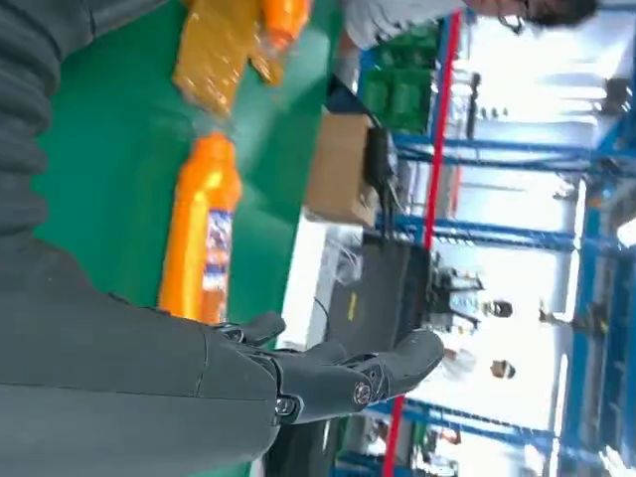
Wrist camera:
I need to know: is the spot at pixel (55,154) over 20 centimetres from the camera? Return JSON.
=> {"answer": true}
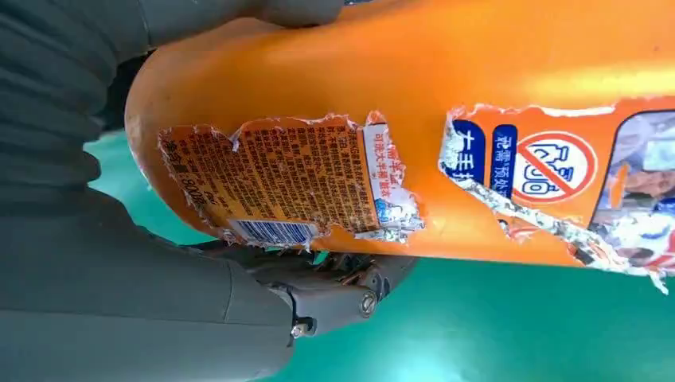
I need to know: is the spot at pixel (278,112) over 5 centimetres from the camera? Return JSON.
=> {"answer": true}
